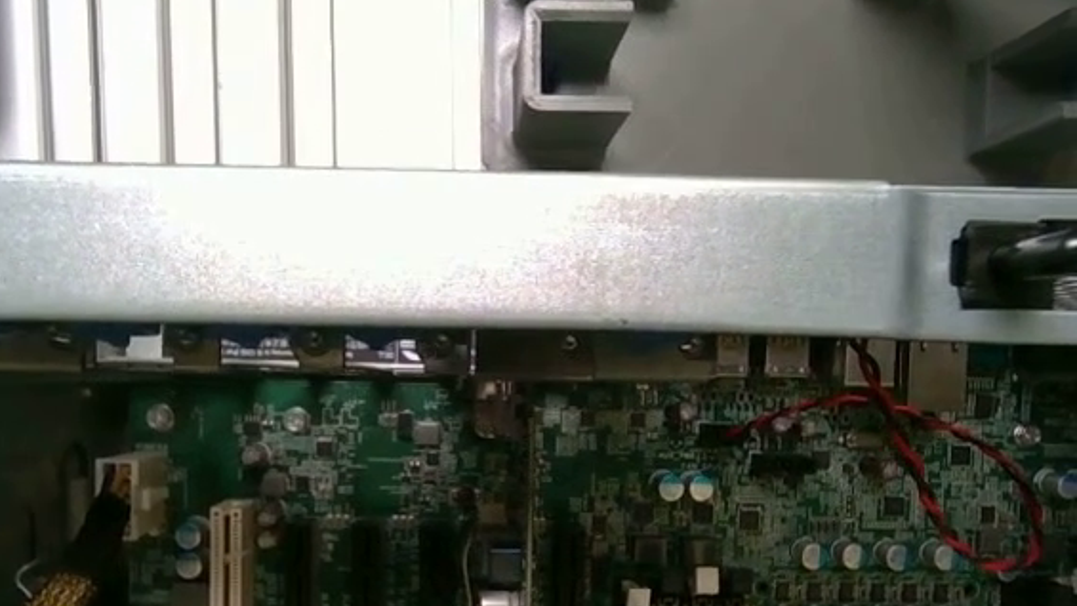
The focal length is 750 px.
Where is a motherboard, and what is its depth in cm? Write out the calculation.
Pixel: (727, 578)
Edges: (131, 575), (1002, 597)
Size in pixels = sqrt((1002 - 131)^2 + (597 - 575)^2) = 871 px
Physical size ≈ 27.4 cm
Depth = focal length * physical size / size in pixels = 750 * 27.4 / 871 = 23.6 cm
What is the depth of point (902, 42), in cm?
24.0
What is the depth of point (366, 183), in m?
0.078
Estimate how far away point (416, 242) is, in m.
0.079
